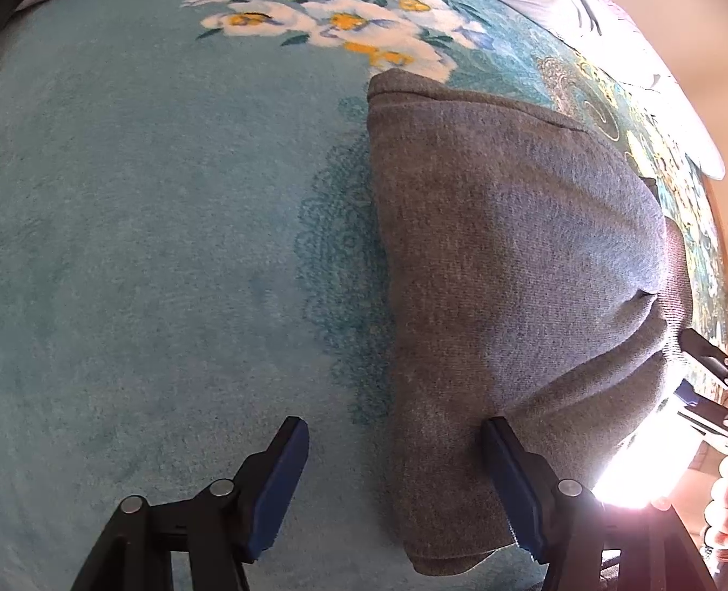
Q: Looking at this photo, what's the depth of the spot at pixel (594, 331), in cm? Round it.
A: 12 cm
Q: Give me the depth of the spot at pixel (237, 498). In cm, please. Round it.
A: 7 cm
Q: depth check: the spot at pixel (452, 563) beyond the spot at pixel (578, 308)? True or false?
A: false
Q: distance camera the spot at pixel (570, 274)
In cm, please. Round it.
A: 12 cm
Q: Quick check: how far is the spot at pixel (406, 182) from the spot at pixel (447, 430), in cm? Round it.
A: 9 cm
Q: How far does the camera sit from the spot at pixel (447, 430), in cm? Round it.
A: 11 cm
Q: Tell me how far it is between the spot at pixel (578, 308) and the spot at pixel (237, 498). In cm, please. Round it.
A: 14 cm
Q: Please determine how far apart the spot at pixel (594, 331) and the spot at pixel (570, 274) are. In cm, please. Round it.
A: 3 cm
